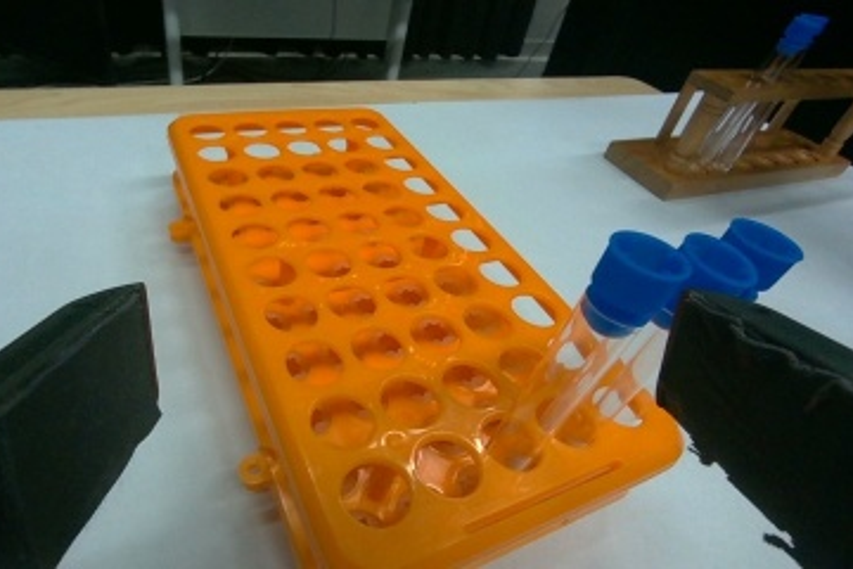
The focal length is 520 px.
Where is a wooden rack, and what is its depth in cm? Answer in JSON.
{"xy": [785, 160], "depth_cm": 44.9}
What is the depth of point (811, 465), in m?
0.061
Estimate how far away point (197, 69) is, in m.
1.929
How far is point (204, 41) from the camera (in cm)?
197.8
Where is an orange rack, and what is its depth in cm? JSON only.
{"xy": [387, 311], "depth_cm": 18.4}
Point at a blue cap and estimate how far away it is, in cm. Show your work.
Location: (640, 269)
Edge pixels: (610, 335), (657, 239)
Span in the image = sqrt((657 - 610)**2 + (335 - 239)**2) = 107 px
True span ~ 2.2 cm
Distance from the camera = focal length * true span / span in the image = 520 * 2.2 / 107 = 10.7 cm
